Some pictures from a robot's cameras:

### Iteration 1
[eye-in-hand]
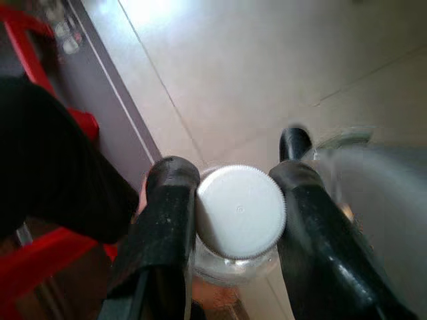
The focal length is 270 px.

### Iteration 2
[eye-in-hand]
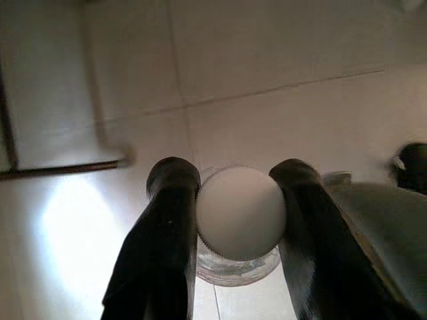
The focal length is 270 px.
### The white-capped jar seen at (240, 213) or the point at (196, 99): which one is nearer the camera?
The white-capped jar seen at (240, 213).

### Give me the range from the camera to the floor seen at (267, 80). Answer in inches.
25.1 inches.

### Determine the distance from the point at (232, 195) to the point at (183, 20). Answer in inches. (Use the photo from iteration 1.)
28.4 inches.

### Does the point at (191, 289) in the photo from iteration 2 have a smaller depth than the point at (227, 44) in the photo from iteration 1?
Yes.

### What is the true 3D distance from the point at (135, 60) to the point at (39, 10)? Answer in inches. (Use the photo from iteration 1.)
12.9 inches.

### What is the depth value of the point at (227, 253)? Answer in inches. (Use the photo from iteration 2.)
3.0 inches.

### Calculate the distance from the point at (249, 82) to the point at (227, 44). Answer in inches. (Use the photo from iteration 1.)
4.4 inches.

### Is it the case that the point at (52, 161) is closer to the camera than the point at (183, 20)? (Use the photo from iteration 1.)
Yes.

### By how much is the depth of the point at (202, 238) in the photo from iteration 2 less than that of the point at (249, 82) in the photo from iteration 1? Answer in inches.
23.4 inches.

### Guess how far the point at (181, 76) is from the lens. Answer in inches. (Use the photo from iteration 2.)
26.6 inches.

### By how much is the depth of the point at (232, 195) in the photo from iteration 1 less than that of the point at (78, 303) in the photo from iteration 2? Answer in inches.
30.4 inches.

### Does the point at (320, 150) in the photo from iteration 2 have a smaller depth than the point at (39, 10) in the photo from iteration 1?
Yes.

